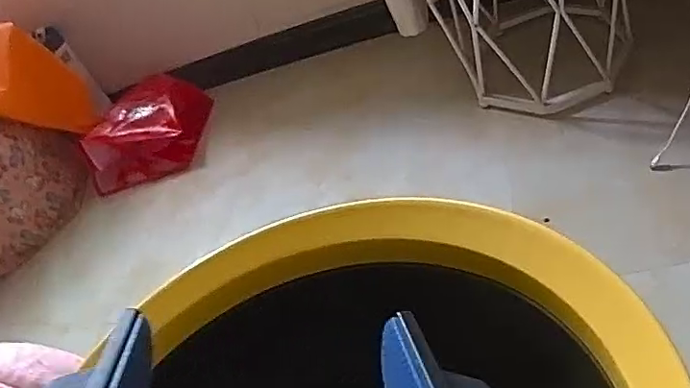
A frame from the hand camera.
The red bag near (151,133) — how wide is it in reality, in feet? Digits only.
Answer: 1.2
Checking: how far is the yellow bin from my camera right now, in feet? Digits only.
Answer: 0.7
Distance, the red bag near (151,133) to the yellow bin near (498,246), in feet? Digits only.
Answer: 4.4
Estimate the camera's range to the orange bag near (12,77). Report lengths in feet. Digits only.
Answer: 4.7
